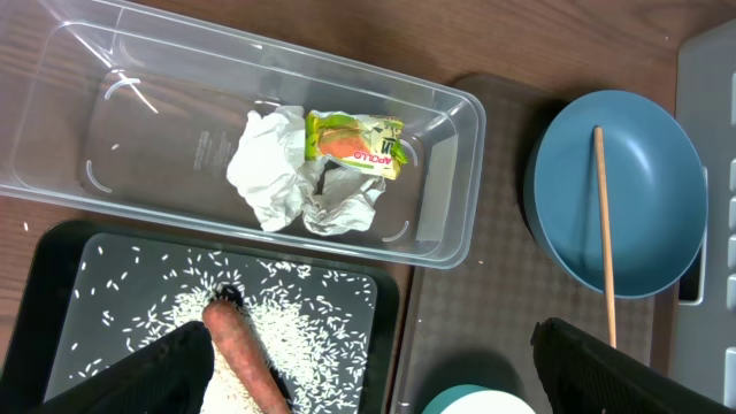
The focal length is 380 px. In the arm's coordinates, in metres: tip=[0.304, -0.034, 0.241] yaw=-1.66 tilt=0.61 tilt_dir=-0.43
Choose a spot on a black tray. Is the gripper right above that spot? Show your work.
Black tray: pixel (50, 288)
Spot straight below the gripper: (306, 274)
Error right in the picture ≈ -0.195 m
Error up in the picture ≈ -0.009 m
Picture right, in the arm's axes = (cos(yaw), sin(yaw)) = (cos(-1.66), sin(-1.66)) = (-0.089, -0.996)
Picture up, in the arm's axes = (-sin(yaw), cos(yaw)) = (0.996, -0.089)
Move = error right × picture right + error up × picture up = -0.195 × (-0.089, -0.996) + (-0.009) × (0.996, -0.089) = (0.008, 0.195) m
Target = tip + move = (0.304, -0.034) + (0.008, 0.195) = (0.312, 0.161) m
Length of the move = √(0.008² + 0.195²) = 0.195 m
Lined up (within 0.02 m)? 0.195 ≥ 0.02, so no
